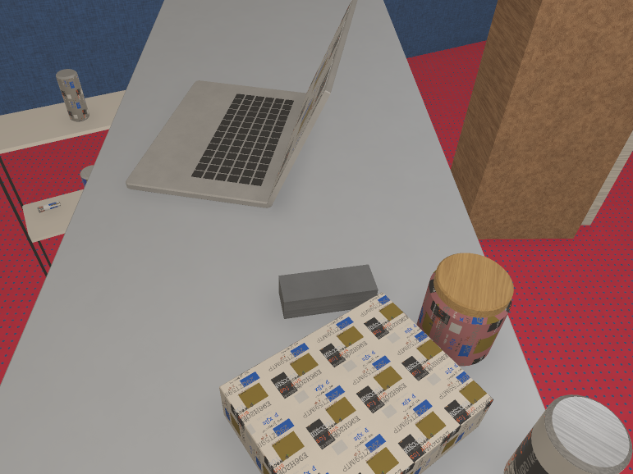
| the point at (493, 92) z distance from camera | 1.76 metres |
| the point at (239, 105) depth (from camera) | 0.95 metres |
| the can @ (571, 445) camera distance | 0.40 metres |
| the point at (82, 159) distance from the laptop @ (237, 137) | 1.77 metres |
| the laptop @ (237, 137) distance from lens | 0.88 metres |
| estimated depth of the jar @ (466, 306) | 0.52 metres |
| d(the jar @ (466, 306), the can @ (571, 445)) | 0.16 metres |
